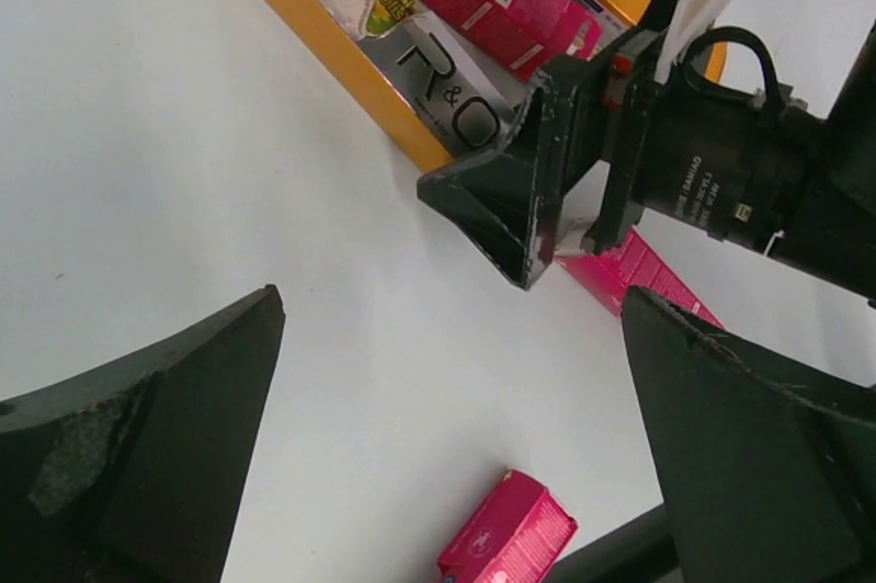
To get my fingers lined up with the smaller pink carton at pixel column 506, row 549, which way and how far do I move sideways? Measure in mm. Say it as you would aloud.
Twenty-six millimetres to the right.
